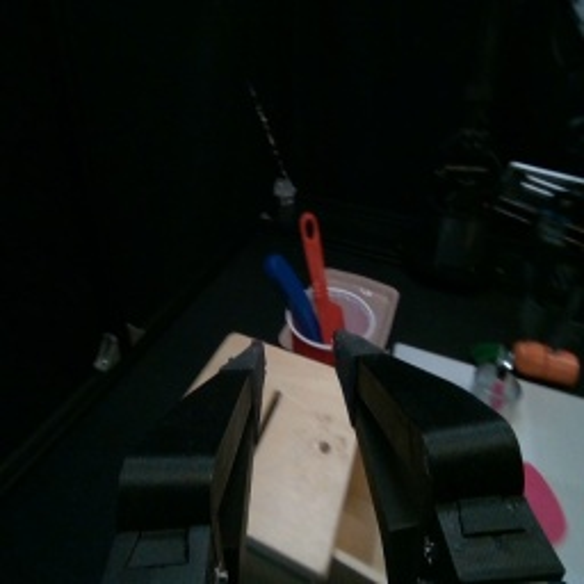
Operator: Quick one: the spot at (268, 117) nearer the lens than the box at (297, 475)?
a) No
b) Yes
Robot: a
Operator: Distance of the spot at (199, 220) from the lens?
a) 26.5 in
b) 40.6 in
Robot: a
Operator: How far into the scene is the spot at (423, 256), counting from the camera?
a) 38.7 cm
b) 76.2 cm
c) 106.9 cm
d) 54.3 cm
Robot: b
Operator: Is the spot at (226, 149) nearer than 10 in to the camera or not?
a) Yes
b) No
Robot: b
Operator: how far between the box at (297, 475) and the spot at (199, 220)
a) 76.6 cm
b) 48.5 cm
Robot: b
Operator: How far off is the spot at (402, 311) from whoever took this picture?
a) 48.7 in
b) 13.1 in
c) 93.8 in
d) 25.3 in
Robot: d
